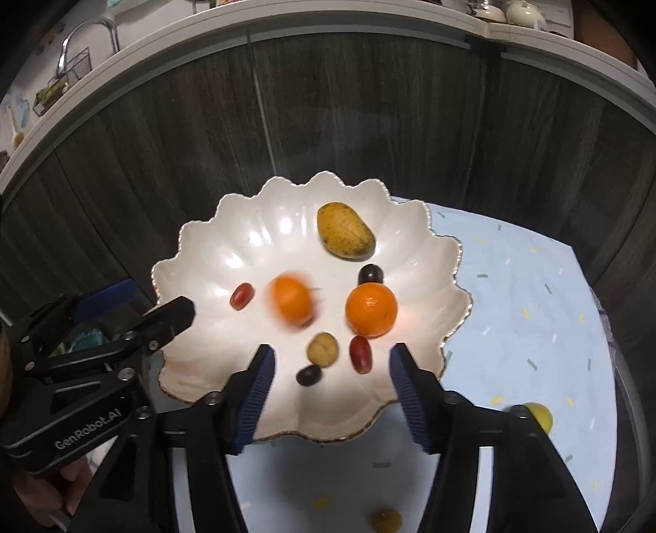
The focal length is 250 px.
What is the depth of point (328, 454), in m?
0.164
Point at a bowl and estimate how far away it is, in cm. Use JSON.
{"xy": [265, 235], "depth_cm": 29.6}
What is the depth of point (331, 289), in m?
0.257
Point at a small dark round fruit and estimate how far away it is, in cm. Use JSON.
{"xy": [370, 272], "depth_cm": 23.4}
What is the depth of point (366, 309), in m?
0.196
